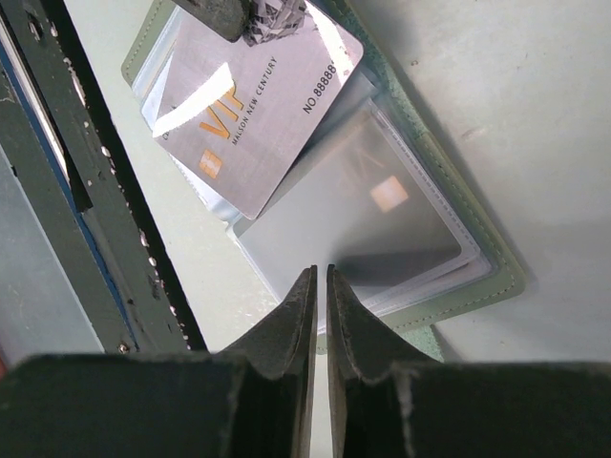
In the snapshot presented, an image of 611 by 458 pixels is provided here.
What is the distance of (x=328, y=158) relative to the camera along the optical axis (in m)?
0.14

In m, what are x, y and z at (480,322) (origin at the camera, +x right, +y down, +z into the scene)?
(0.062, 0.033, 0.141)

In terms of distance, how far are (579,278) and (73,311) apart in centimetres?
35.7

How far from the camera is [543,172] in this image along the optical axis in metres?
0.11

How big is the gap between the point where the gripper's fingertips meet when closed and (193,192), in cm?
8.7

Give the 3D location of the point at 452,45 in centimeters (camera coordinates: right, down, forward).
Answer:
(4.1, -5.1, 11.2)

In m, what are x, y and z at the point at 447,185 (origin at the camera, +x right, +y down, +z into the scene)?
(0.043, -0.013, 0.123)

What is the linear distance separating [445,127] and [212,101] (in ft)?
0.26

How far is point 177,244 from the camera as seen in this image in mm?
228

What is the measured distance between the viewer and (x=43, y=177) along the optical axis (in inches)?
10.83

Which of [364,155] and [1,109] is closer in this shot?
[364,155]

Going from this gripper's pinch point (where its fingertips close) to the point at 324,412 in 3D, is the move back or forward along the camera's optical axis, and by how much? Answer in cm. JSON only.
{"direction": "forward", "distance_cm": 6.5}

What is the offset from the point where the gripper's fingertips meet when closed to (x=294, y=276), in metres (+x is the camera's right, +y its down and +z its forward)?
(-0.010, 0.002, 0.020)

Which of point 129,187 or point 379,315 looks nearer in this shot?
point 379,315

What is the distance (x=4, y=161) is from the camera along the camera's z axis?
30.1 centimetres

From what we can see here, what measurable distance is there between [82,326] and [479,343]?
321mm

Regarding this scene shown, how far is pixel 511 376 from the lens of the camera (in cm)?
3.1

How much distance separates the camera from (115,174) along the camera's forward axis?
232mm

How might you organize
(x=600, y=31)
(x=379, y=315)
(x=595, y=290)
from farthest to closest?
(x=379, y=315)
(x=595, y=290)
(x=600, y=31)

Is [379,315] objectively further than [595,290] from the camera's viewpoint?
Yes

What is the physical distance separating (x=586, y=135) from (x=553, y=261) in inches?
1.51

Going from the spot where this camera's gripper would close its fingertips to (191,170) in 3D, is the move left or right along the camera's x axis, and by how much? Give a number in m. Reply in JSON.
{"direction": "left", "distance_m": 0.051}

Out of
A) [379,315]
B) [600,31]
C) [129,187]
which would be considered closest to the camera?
[600,31]

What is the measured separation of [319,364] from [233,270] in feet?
0.21

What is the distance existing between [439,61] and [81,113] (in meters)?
0.20

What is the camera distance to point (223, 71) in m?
0.14

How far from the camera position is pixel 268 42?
0.407 ft
